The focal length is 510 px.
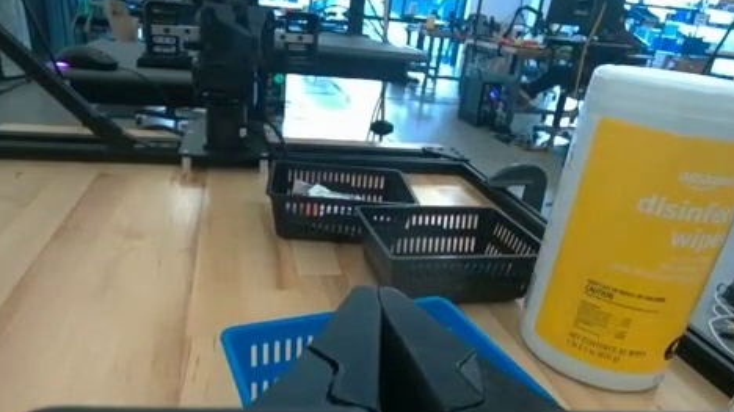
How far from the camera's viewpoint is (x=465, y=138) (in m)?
4.54

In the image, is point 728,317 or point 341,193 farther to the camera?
point 728,317

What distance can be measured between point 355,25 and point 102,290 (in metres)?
1.27

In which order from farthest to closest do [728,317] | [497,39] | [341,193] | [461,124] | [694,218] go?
[461,124] → [497,39] → [728,317] → [341,193] → [694,218]

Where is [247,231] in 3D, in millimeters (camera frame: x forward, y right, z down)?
(533, -128, 27)

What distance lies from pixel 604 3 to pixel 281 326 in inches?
160.48

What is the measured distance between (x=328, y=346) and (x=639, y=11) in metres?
5.16

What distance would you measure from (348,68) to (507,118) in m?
3.94

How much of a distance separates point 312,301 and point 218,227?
0.17 meters

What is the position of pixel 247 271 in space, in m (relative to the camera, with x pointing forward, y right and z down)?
(0.454, -0.109, 0.060)

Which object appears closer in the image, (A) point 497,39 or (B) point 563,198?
(B) point 563,198

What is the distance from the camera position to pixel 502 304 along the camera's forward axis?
46.1 centimetres

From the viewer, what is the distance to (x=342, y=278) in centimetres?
46.8

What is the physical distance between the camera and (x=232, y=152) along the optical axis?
2.318 feet

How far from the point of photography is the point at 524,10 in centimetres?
440.1

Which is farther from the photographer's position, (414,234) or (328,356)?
(414,234)

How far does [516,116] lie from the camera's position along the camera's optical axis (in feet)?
16.03

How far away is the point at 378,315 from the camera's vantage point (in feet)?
0.29

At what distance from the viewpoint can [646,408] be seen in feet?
1.18

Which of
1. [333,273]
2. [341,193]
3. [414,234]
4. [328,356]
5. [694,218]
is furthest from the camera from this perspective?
[341,193]

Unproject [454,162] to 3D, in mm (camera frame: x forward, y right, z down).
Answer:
(818, 136, -69)

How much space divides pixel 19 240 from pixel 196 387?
0.27 metres

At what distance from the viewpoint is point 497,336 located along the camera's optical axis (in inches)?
16.37
